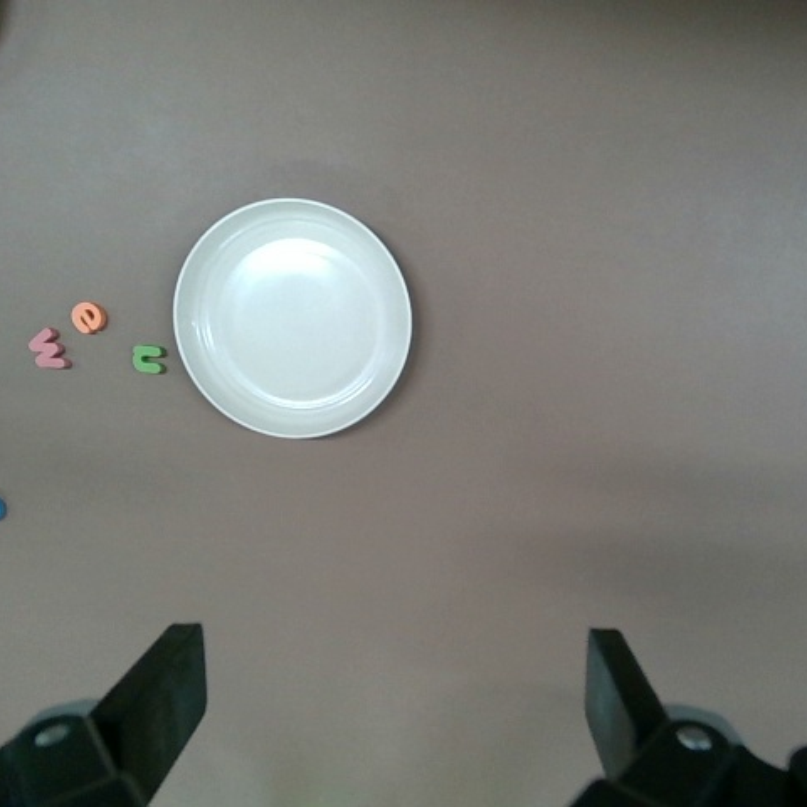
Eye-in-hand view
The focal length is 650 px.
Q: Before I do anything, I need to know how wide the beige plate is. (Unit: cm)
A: 20 centimeters
